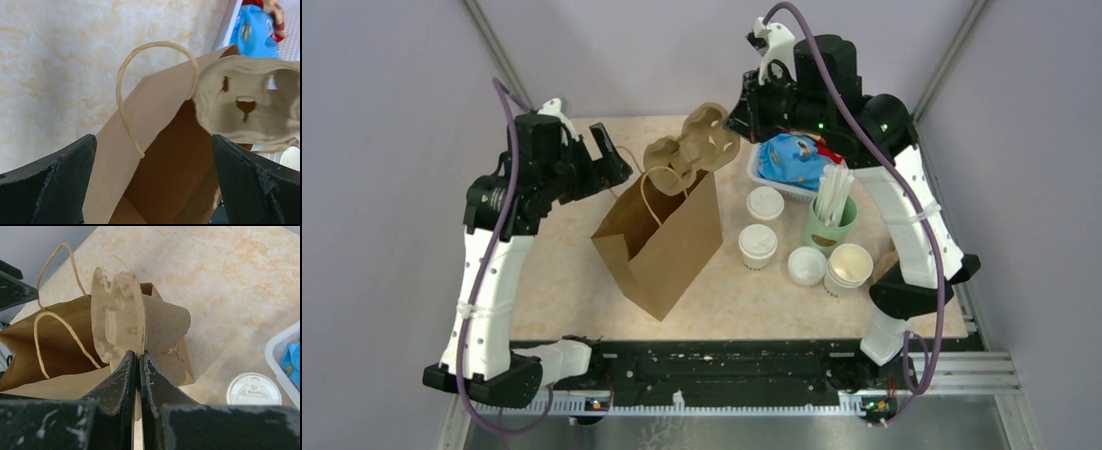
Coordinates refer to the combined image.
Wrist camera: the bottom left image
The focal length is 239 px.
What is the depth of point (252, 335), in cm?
55.0
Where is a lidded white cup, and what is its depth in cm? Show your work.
Location: (253, 390)
Endpoints: (227, 388), (277, 388)
Size in pixels = 277 − 227 = 50 px
True size ≈ 8.1 cm
Depth = focal length × true size / size in pixels = 239 × 8.1 / 50 = 38.7 cm
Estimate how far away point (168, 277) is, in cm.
65.2
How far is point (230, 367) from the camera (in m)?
0.54
